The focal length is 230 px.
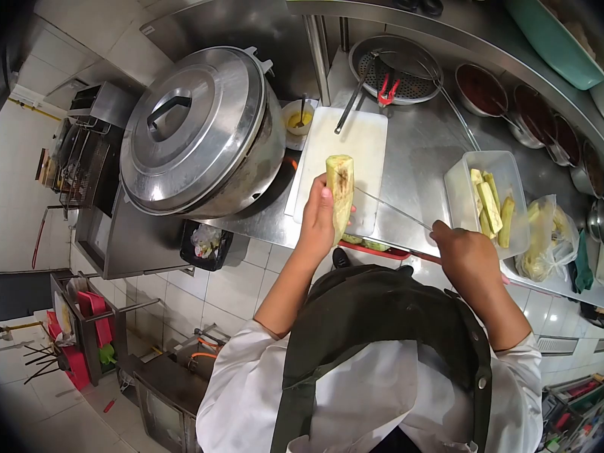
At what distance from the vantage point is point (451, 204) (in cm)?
48.7

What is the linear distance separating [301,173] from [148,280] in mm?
1815

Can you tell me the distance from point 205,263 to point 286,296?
36.09 inches

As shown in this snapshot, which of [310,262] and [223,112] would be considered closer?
[310,262]

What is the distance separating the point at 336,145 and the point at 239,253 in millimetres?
1099

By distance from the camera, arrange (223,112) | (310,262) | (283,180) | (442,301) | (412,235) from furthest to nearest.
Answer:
(283,180), (412,235), (223,112), (310,262), (442,301)

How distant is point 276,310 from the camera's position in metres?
0.347

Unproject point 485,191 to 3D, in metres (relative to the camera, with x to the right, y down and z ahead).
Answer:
(0.426, -0.084, 0.413)

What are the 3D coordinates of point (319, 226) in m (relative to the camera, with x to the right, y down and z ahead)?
(0.022, 0.001, 0.304)

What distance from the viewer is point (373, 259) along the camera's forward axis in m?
1.301

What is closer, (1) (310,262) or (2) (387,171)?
(1) (310,262)

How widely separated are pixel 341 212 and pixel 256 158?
0.282m

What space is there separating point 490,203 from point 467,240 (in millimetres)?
311

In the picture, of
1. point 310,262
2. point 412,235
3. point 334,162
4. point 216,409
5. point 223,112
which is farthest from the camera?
point 412,235

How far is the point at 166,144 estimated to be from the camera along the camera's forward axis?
1.529ft

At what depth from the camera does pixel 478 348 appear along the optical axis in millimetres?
169

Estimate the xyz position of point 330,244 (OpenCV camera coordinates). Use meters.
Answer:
(0.038, 0.024, 0.315)

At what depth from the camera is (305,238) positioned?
317mm

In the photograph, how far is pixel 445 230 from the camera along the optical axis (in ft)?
0.828

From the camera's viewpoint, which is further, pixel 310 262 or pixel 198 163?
pixel 198 163

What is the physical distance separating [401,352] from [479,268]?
0.134 m

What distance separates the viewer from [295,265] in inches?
13.05

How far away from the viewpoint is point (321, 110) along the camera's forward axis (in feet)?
1.911
